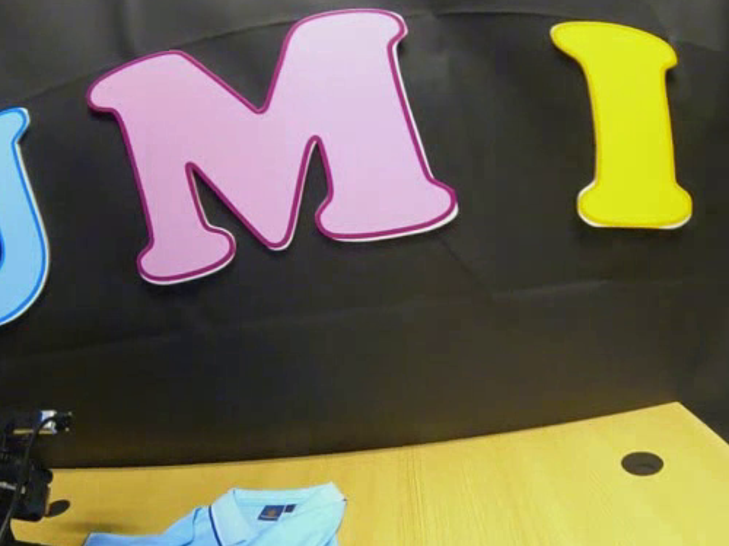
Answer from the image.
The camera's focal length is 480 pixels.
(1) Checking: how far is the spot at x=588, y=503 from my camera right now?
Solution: Approx. 39.1cm
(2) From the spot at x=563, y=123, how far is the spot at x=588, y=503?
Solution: Approx. 46.5cm
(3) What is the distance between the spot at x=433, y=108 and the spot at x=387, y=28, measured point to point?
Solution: Approx. 12.1cm
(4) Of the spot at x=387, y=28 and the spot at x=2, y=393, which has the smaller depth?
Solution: The spot at x=387, y=28
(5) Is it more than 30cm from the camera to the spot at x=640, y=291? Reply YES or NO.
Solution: YES
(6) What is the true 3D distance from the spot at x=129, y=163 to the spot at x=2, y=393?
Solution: Approx. 47.4cm
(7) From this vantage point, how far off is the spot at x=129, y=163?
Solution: Approx. 50.0cm
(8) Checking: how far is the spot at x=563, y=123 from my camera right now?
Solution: Approx. 48.7cm
